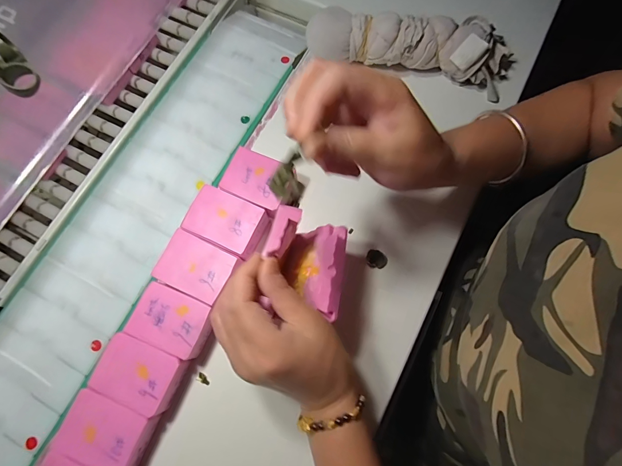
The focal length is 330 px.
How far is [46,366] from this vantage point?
0.32m

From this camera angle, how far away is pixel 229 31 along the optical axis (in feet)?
1.38

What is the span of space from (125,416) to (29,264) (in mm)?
202

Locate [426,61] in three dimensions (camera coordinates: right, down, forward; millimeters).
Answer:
(135, -199, 379)

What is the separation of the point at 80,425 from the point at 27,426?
7.0 centimetres

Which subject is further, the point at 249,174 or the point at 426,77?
the point at 426,77

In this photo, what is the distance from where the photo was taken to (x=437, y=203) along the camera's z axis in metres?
0.34

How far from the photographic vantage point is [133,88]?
0.41 meters

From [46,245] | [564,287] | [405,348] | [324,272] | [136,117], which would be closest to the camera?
[564,287]

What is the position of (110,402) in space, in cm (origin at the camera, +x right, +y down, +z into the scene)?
(-17.6, 14.9, 28.5)

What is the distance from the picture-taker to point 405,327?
0.33 m

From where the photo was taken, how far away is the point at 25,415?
306 millimetres

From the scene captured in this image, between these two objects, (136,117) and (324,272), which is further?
(136,117)

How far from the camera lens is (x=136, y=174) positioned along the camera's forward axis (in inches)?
14.46

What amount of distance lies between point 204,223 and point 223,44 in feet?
0.80

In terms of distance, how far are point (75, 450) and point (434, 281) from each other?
0.36 metres

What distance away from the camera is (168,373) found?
291 mm

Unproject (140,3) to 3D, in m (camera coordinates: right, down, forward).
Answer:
(-0.219, -0.295, 0.422)

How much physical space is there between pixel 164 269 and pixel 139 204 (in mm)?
93

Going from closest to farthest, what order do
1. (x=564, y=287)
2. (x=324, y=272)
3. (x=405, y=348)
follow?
(x=564, y=287)
(x=324, y=272)
(x=405, y=348)

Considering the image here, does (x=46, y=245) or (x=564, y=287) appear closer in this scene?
(x=564, y=287)

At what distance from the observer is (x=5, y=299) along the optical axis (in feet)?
1.13

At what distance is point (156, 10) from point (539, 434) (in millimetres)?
581
